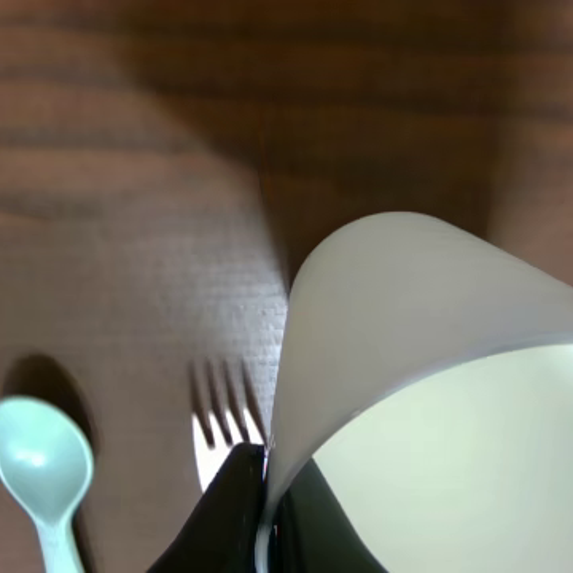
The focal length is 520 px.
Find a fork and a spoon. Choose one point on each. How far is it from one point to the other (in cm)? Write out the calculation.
Fork: at (237, 420), depth ≈ 17.4 cm
Spoon: at (43, 460), depth ≈ 17.2 cm
Gap in the image plane ≈ 6.6 cm
Depth gap = 17.4 − 17.2 = 0.2 cm
Straight-line distance = √(gap in the image plane² + depth gap²) = √(6.6² + 0.2²) = 6.6 cm
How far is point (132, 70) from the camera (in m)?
0.13
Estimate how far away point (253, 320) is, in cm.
15.7
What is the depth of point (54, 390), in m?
0.17
